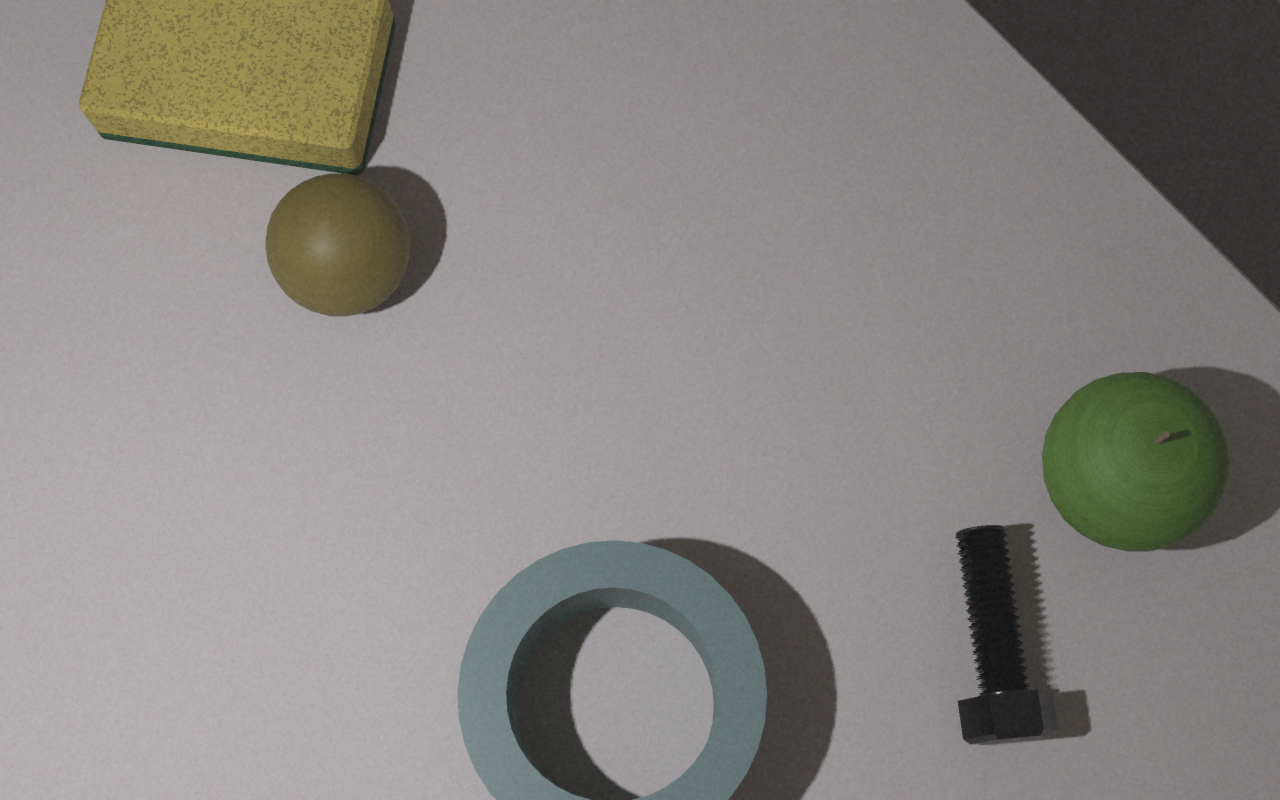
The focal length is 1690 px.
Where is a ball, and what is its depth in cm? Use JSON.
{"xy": [337, 245], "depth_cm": 64.5}
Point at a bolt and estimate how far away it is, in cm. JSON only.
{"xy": [997, 648], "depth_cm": 63.5}
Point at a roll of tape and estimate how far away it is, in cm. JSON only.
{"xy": [591, 589], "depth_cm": 61.6}
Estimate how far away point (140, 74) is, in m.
0.692
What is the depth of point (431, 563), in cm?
66.8
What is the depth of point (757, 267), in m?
0.699
